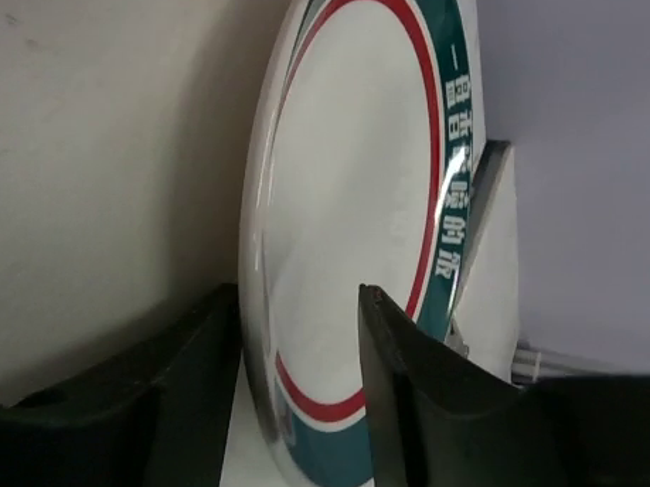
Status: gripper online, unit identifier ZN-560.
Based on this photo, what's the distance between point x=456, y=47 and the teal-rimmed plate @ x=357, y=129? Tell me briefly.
Roughly 8.3 centimetres in a straight line.
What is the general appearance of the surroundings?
Plain, pale surfaces in dim light.
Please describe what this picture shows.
A white plate with a red ring, a teal rim and white Chinese characters is positioned between the dark fingers of a gripper, with pale surfaces around it.
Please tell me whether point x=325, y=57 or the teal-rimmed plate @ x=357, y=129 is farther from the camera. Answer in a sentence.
The farther one is the teal-rimmed plate @ x=357, y=129.
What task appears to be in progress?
Grasping or placing a plate.
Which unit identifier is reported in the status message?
The reported unit identifier is ZN-560.
